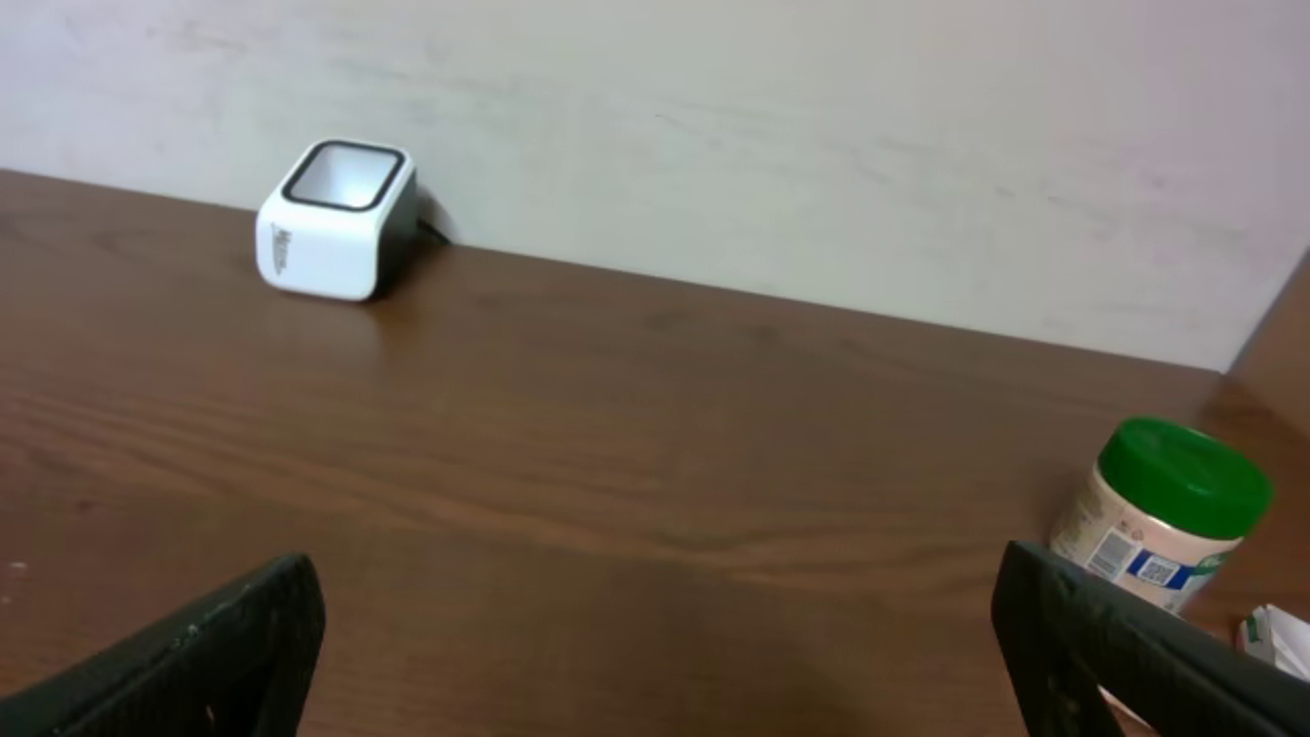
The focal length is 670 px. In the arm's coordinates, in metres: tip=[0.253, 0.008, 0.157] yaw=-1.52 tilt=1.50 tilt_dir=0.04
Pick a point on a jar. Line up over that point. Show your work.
Jar: at (1161, 514)
Where the gripper would land: below the picture
Error right in the picture ≈ 0.262 m
Error up in the picture ≈ 0.178 m
Picture right, in the arm's axes = (cos(yaw), sin(yaw)) = (cos(-1.52), sin(-1.52)) = (0.051, -0.999)
Picture up, in the arm's axes = (-sin(yaw), cos(yaw)) = (0.999, 0.051)
Move = error right × picture right + error up × picture up = 0.262 × (0.051, -0.999) + 0.178 × (0.999, 0.051) = (0.191, -0.253) m
Target = tip + move = (0.253, 0.008) + (0.191, -0.253) = (0.444, -0.245) m
Length of the move = √(0.191² + (-0.253)²) = 0.317 m
Already lined up (within 0.02 m)? 0.317 ≥ 0.02, so no
